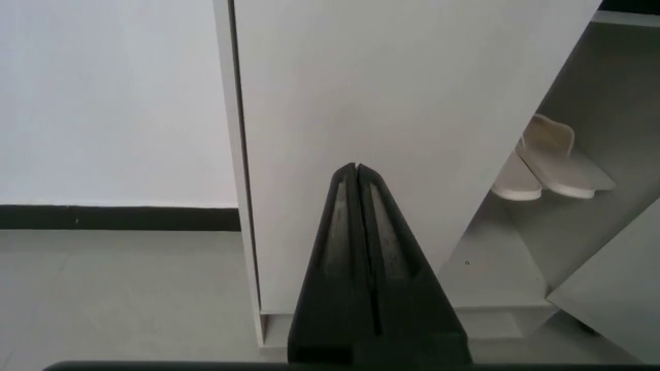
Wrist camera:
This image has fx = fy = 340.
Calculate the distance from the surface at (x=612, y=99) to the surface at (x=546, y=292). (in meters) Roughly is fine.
0.33 m
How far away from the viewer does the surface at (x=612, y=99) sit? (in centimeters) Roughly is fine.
49 cm
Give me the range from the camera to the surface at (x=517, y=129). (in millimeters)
296 mm
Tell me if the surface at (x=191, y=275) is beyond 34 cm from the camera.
yes
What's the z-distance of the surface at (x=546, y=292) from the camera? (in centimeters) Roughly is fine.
59 cm
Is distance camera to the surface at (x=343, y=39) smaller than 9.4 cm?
no
